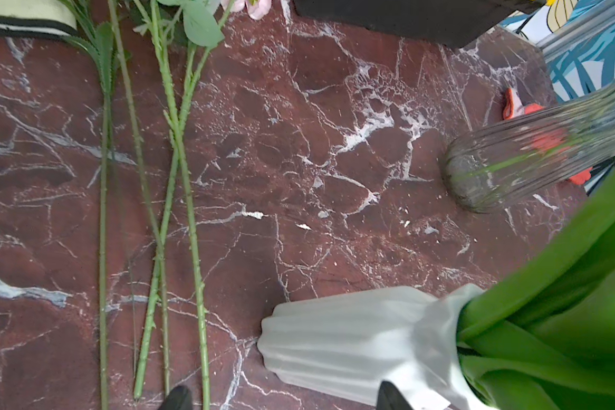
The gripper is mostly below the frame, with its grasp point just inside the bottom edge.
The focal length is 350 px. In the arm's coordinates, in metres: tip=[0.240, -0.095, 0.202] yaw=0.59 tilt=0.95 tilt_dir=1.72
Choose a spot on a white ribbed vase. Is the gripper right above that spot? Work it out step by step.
White ribbed vase: pixel (358, 341)
Where the gripper would land: (145, 361)
Gap right in the image ≈ 0.082 m
Gap up in the image ≈ 0.013 m
Image right, in the arm's axes = (cos(yaw), sin(yaw)) = (cos(0.59), sin(0.59)) = (0.831, 0.556)
Image up, in the arm's axes = (-sin(yaw), cos(yaw)) = (-0.556, 0.831)
Move = gap right * image right + gap up * image up = 0.082 * (0.831, 0.556) + 0.013 * (-0.556, 0.831) = (0.061, 0.056) m
Target = tip + move = (0.240, -0.095) + (0.061, 0.056) = (0.301, -0.039) m
Distance to move = sqrt(0.061^2 + 0.056^2) = 0.083 m
Lined up (within 0.02 m)? 0.083 >= 0.02, so no
